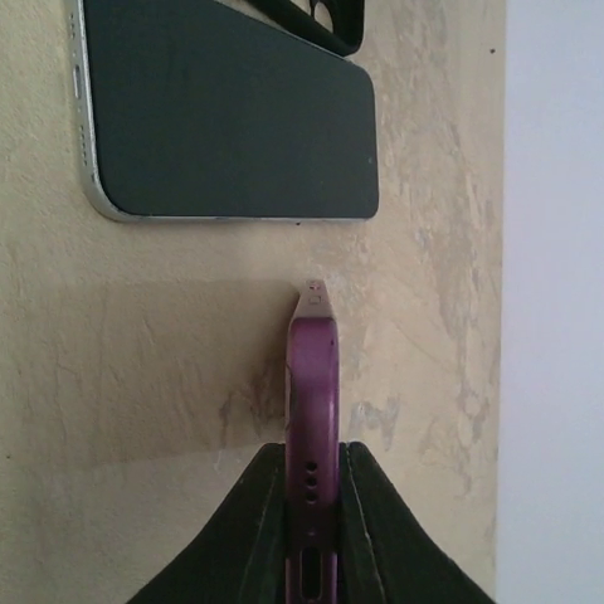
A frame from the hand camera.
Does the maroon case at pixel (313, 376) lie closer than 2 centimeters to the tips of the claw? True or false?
false
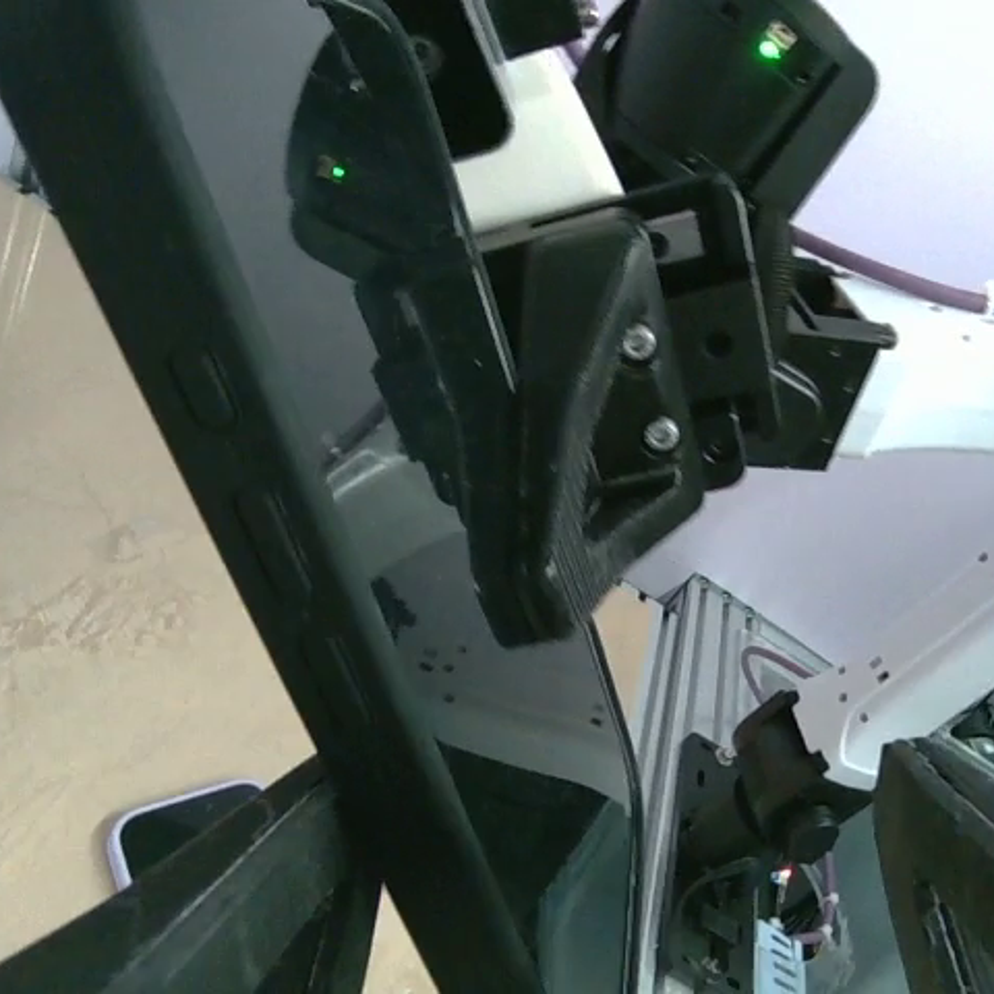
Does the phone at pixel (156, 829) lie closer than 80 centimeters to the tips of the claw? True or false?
true
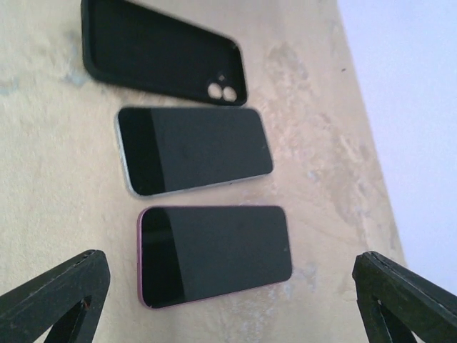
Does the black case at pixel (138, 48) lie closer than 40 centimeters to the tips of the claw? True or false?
true
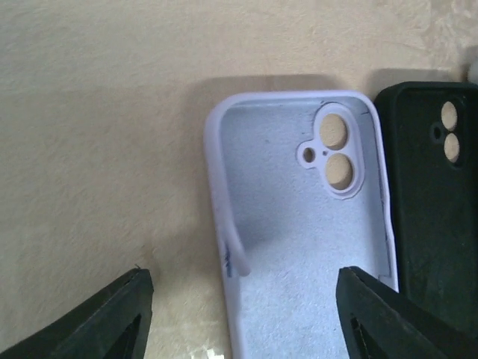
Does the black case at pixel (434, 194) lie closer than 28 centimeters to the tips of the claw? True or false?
true
